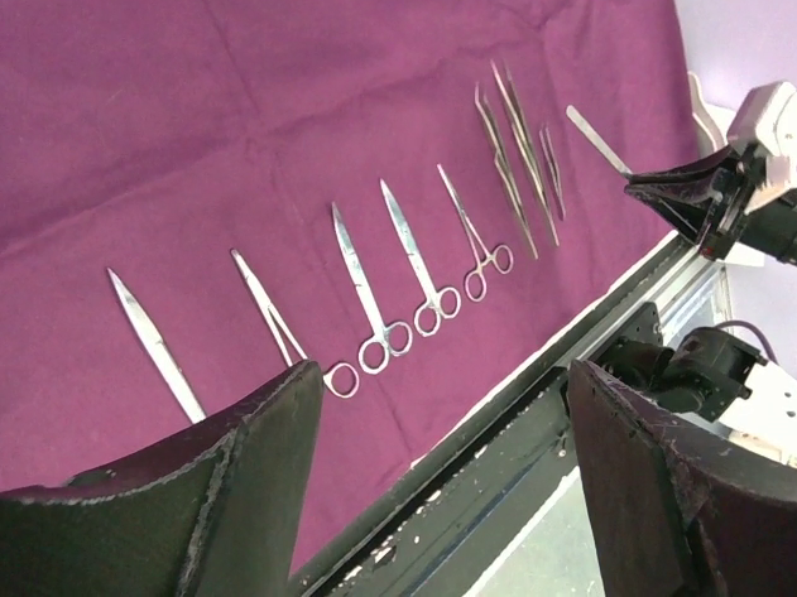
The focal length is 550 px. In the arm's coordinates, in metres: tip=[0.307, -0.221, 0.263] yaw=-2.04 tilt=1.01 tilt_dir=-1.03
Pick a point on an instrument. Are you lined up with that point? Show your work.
Instrument: at (484, 255)
Going straight down, the gripper lands at: (188, 302)
Gap right in the picture ≈ 0.255 m
Gap up in the picture ≈ 0.030 m
Picture right, in the arm's axes = (cos(yaw), sin(yaw)) = (cos(-2.04), sin(-2.04)) = (-0.452, -0.892)
Picture up, in the arm's axes = (-sin(yaw), cos(yaw)) = (0.892, -0.452)
Move = gap right * picture right + gap up * picture up = 0.255 * (-0.452, -0.892) + 0.030 * (0.892, -0.452) = (-0.088, -0.241) m
Target = tip + move = (0.307, -0.221) + (-0.088, -0.241) = (0.219, -0.462) m
Distance to move = sqrt((-0.088)^2 + (-0.241)^2) = 0.257 m
Lined up (within 0.02 m)? 0.257 >= 0.02, so no
